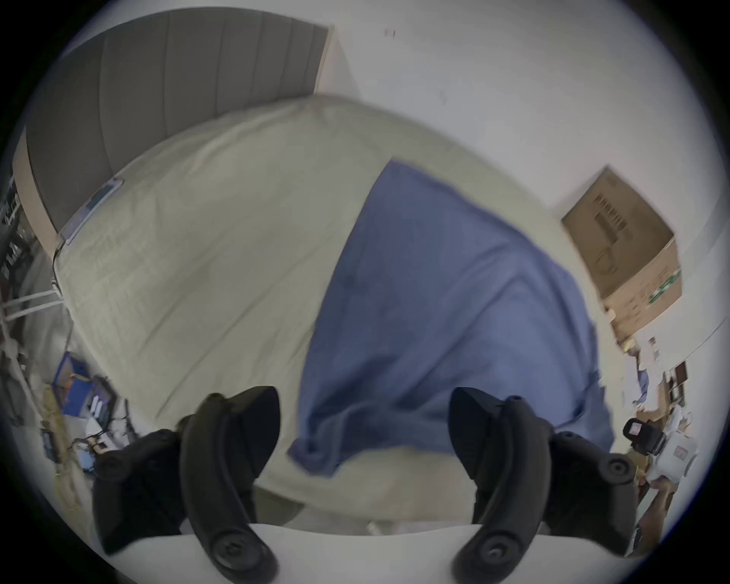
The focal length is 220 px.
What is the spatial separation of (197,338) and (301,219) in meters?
0.163

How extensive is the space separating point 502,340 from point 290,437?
254 mm

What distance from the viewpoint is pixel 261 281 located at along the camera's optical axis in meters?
0.177

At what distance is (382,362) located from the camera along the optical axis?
0.579ft

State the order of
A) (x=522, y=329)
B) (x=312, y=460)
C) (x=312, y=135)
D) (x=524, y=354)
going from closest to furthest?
1. (x=312, y=460)
2. (x=524, y=354)
3. (x=522, y=329)
4. (x=312, y=135)

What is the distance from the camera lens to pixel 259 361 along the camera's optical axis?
0.144 m

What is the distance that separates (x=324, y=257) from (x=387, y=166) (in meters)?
0.272

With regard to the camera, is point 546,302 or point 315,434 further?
point 546,302

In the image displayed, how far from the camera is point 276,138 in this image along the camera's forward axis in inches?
12.74

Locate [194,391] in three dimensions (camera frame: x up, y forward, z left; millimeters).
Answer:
(-72, 114, 125)

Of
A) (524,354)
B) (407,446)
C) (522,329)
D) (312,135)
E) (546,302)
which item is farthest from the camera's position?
(312,135)

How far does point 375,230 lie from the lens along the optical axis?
0.258 meters

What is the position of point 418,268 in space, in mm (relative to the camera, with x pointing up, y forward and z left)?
(29, 249, -63)

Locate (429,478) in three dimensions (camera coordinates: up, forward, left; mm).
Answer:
(-157, 133, -54)

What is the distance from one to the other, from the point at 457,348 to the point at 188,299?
26.2cm

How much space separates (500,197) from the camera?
1.828 feet

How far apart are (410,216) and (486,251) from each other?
0.485 feet

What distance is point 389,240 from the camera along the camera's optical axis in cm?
25.7

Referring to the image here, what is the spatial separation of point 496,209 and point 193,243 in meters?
0.626

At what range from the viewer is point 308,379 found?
0.149 m

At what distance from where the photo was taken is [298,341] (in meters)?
0.163

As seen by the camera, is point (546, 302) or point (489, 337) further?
point (546, 302)

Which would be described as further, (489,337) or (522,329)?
(522,329)
